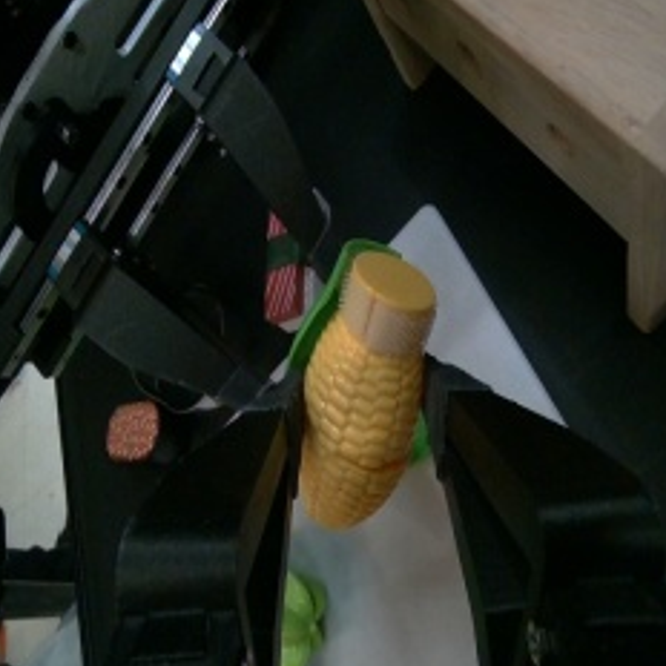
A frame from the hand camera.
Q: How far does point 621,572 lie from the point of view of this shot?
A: Close to 7.1 centimetres.
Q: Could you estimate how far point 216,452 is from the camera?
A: About 9.5 centimetres from the camera.
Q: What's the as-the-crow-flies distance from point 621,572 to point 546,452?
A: Roughly 1.9 centimetres in a straight line.
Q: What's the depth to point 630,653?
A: Its depth is about 6.4 centimetres.
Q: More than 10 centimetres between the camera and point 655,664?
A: no
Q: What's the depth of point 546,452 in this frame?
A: About 8.5 centimetres from the camera.
